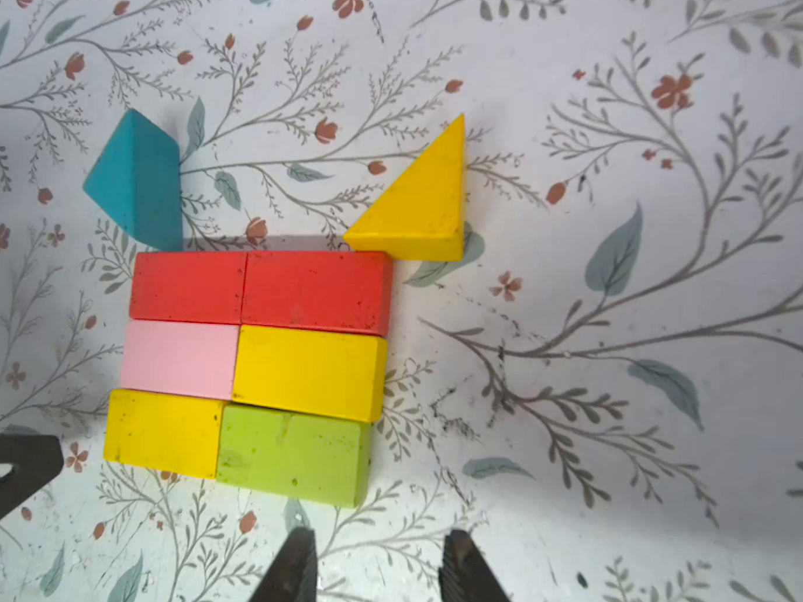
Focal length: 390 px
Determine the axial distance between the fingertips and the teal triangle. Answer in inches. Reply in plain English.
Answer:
Counting only the direction the gripper points, the teal triangle is ahead of the jaw tips by 4.7 inches.
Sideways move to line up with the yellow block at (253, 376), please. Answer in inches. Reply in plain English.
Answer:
The side-to-side move that centers the gripper on the yellow block is 2.1 inches left.
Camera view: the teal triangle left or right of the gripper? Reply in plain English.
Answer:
Relative to the gripper, the teal triangle is on the left.
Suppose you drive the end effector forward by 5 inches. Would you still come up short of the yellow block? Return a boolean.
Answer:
false
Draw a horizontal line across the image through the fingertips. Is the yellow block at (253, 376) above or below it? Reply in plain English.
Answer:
The yellow block at (253, 376) appears above the fingertips in the image.
